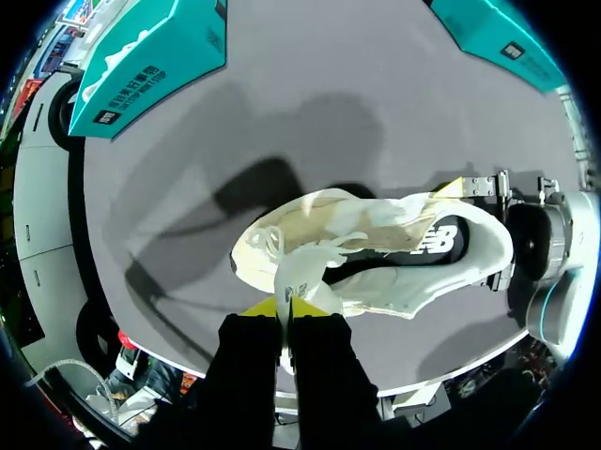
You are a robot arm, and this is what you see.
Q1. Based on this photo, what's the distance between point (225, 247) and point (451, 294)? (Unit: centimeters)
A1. That's roughly 34.1 cm.

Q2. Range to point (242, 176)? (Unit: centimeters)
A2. Roughly 24.7 cm from the viewpoint.

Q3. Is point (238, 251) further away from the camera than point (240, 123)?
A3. no

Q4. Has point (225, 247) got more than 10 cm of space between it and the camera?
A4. yes

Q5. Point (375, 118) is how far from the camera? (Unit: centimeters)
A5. It's 20.0 cm away.

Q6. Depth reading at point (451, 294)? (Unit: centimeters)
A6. 21.2 cm or so.

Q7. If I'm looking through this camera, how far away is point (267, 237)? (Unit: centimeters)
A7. Roughly 18.4 cm from the viewpoint.

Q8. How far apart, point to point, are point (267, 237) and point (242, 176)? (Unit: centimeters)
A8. Estimated: 10.6 cm.

